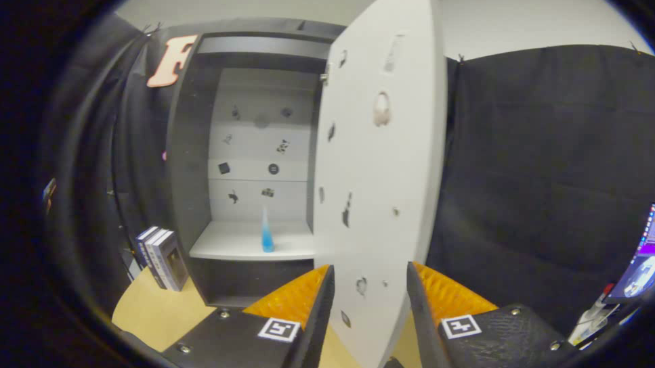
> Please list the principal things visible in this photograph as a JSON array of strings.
["cabinet", "open white door", "blue object with a narrow tip", "white shelf", "books", "letter F decoration", "black curtains", "gripper fingers", "square black-and-white markers", "screen"]
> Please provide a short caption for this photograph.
Gripper facing an open cabinet
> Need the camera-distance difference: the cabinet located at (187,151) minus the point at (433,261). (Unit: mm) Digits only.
-581
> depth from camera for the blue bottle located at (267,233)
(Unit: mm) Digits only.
552
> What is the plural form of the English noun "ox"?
Oxen
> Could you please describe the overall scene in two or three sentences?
A gripper with orange and black parts faces a grey cabinet whose white door stands open. Inside the cabinet, a blue object with a narrow, pale tip stands on a white shelf. Black curtains hang around the area, and several books stand to the left of the cabinet.
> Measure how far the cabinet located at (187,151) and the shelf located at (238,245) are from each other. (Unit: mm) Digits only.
320
